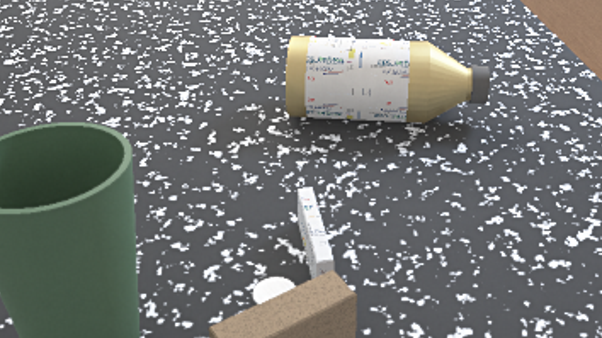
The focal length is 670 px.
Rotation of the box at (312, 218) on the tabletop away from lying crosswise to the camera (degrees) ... 81 deg
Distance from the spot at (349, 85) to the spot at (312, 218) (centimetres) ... 14.4 cm
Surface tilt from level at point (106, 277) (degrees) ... 85 deg
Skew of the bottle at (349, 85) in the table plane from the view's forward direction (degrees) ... 82 deg
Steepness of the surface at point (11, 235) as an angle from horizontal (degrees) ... 84 deg
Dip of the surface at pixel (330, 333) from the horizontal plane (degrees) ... 90 deg
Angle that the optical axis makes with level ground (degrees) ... 33 deg
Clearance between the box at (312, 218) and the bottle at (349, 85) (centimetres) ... 11.0 cm
